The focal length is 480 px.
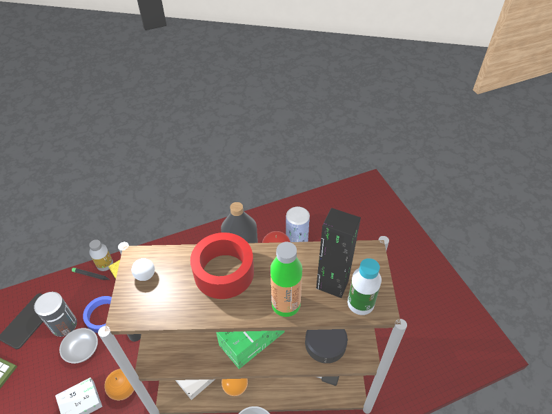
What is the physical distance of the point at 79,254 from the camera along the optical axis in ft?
7.109

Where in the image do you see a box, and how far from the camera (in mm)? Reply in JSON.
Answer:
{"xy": [79, 399], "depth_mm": 1128}

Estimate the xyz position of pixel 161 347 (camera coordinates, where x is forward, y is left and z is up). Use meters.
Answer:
(1.004, 0.237, -0.291)

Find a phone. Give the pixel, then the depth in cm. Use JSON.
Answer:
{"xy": [22, 326], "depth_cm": 127.2}

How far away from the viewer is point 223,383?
1.120 m

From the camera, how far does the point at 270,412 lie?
1131mm

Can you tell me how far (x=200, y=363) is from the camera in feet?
3.220

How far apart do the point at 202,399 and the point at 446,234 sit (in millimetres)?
1475

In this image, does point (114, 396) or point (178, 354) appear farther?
point (114, 396)

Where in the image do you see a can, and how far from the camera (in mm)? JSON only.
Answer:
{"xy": [326, 344], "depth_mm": 967}

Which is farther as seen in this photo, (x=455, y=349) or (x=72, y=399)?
(x=455, y=349)

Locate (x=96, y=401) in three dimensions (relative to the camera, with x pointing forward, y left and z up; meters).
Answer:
(1.124, 0.417, -0.452)

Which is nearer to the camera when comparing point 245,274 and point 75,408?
point 245,274

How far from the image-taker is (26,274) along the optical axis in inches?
82.65

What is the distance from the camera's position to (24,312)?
129.8 centimetres

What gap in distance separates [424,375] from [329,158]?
1520 millimetres

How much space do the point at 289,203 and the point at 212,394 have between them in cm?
63.3

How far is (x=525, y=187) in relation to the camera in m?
2.398

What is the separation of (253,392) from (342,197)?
0.679 meters

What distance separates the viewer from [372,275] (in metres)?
0.739
